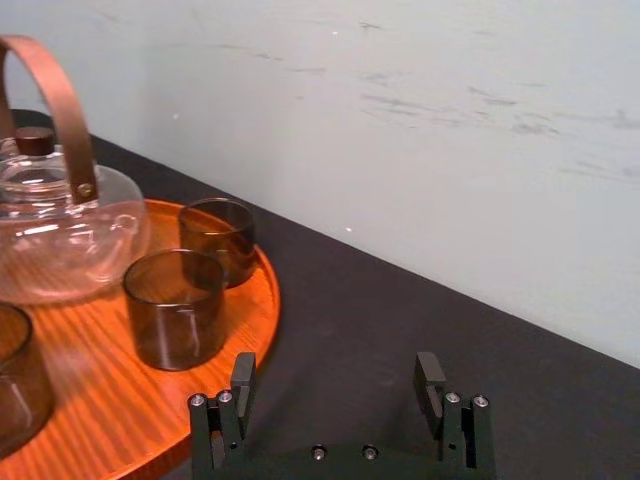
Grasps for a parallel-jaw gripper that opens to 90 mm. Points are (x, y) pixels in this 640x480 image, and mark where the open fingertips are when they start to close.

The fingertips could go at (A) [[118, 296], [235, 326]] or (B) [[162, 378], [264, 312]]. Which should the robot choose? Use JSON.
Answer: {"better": "A", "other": "slips"}

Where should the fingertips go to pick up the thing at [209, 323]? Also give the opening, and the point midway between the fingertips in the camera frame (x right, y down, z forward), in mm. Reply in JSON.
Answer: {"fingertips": [[108, 315], [240, 302]], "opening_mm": 89, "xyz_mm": [-102, 44, 279]}

